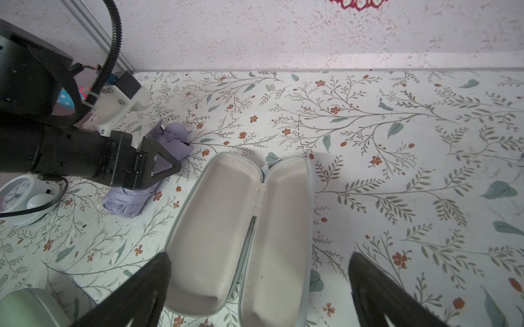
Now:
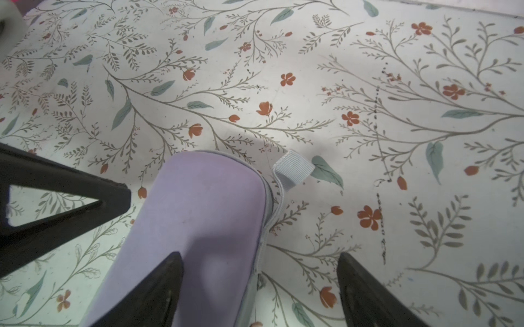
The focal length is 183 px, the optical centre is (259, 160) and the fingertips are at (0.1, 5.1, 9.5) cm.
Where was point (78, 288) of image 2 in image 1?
[146, 243]
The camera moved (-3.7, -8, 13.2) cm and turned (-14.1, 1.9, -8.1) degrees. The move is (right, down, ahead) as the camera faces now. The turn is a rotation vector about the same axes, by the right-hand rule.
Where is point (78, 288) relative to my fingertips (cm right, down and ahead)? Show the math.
Same point in image 1: (146, 243)
Lens distortion: small
With the camera's turn undone = (146, 243) rotated by (14.1, -1.9, 8.1) degrees = (138, 179)
Shift in y = 179 - 288 = -109 px
Pixels from centre = 179 - 160 = 19 px
Depth = (focal length × move down - pixels from centre × move ahead) / shift = (183 × (-8) - 19 × 13.2) / (-109) = (-1464 - 250.8) / (-109) = -1714.8 / (-109) = 15.7 cm
Right of the camera ≈ -15.6 cm
Down from the camera ≈ 10.4 cm
Offset = (right, down, depth) - fingertips = (-15.6, 10.4, 15.7) - (0.1, 5.1, 9.5) = (-15.7, 5.3, 6.2) cm
Between the fingers? no
